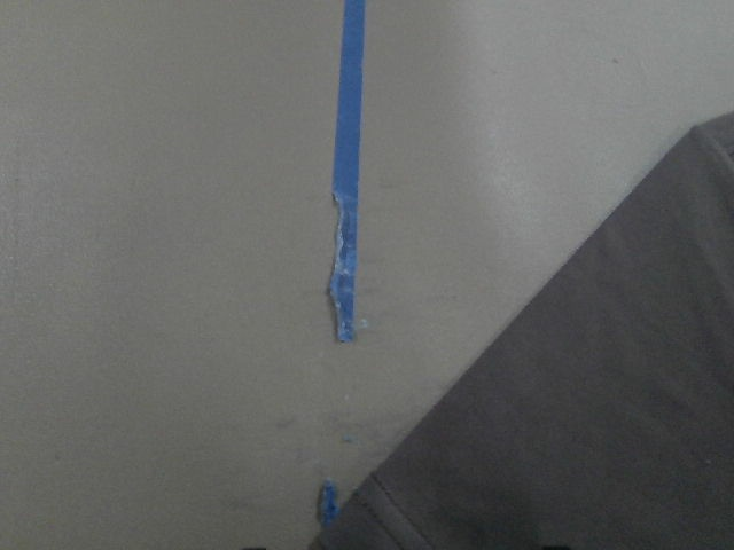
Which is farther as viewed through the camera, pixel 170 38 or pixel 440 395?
pixel 170 38

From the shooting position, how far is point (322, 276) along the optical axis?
0.620ft

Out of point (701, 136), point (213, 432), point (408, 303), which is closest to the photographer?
point (213, 432)

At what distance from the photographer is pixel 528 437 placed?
0.548ft

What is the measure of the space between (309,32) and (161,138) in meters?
0.086

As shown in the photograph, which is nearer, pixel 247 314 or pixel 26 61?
pixel 247 314

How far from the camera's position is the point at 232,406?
16.7 centimetres

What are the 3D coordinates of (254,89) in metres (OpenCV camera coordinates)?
(-0.048, -0.080, 0.227)

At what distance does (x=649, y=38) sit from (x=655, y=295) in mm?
141

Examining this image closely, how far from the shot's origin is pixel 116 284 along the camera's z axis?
0.603 feet

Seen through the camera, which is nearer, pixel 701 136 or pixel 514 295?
pixel 514 295

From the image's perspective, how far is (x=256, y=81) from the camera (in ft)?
0.753

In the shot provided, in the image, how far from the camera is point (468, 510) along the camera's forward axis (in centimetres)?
15.6

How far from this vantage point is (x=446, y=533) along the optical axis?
0.503ft

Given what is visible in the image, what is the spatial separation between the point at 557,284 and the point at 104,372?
156mm

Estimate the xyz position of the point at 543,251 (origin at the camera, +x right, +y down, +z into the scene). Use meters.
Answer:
(0.065, -0.010, 0.198)

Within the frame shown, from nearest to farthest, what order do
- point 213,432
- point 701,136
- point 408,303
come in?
point 213,432 < point 408,303 < point 701,136

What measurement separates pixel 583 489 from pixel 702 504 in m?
0.036

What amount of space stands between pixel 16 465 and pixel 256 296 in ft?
0.282

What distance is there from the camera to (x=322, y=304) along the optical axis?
184 mm

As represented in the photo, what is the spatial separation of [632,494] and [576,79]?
0.572ft

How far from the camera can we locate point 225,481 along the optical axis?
0.157 meters

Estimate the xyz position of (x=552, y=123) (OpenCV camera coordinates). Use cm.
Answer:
(7.9, -6.6, 22.7)
